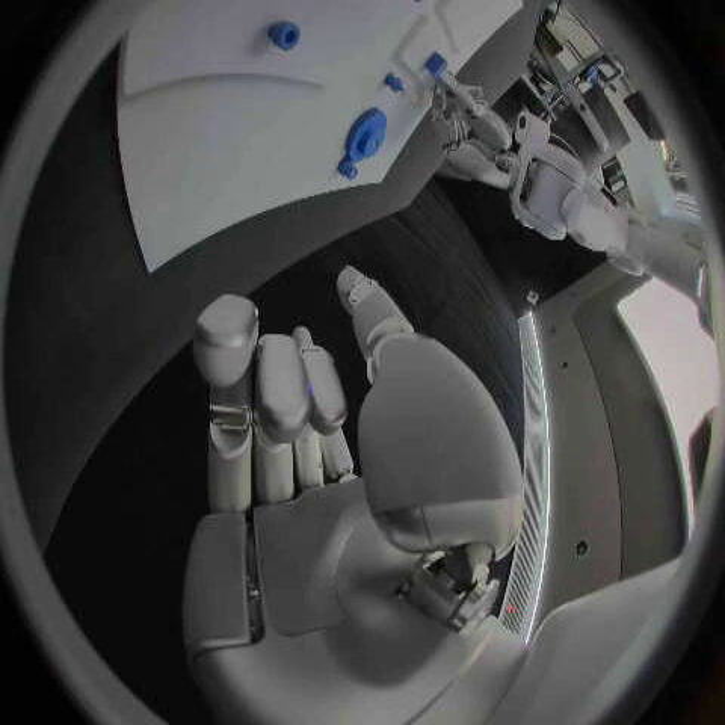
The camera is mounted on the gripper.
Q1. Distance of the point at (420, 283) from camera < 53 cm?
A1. no

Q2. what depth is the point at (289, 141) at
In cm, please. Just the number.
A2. 13

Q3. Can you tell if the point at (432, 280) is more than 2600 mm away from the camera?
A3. no

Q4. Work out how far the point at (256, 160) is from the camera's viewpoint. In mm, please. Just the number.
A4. 122

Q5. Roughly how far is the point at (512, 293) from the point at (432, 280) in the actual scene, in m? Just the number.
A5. 2.02

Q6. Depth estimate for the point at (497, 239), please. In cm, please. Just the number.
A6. 205

